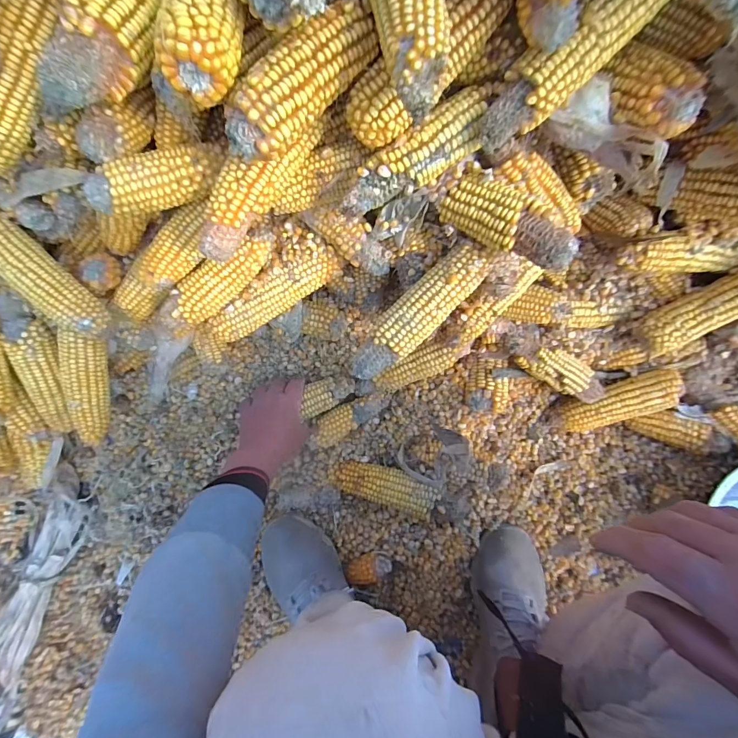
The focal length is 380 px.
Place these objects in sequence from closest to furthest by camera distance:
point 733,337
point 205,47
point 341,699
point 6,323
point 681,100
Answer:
point 341,699
point 205,47
point 681,100
point 6,323
point 733,337

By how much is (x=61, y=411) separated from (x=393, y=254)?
1.508ft

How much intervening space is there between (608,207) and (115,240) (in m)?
0.568

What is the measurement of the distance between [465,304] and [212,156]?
0.304 metres

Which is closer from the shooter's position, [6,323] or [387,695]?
[387,695]

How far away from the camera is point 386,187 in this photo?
33.0 cm

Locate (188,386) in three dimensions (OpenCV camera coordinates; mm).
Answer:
(-281, 25, 580)

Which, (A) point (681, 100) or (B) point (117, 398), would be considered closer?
(A) point (681, 100)

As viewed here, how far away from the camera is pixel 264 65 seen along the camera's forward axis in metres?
0.249

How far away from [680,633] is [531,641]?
327 mm

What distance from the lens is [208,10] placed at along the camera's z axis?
220 mm

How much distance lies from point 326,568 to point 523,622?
25.0 centimetres

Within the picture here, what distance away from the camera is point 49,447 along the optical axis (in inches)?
21.21

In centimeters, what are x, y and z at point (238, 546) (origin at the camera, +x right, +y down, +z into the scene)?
(-11.8, 15.9, 34.5)

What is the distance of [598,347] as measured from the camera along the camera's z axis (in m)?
0.536

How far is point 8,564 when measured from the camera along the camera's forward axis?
22.77 inches

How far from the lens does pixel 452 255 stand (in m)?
0.380

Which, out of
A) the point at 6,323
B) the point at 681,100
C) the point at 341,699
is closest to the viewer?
the point at 341,699

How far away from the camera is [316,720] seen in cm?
16.4

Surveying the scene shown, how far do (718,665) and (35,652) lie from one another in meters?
0.770

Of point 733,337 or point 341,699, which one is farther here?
point 733,337

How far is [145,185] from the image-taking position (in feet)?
1.068

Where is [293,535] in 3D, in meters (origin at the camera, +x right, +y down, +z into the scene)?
(-0.105, 0.226, 0.526)
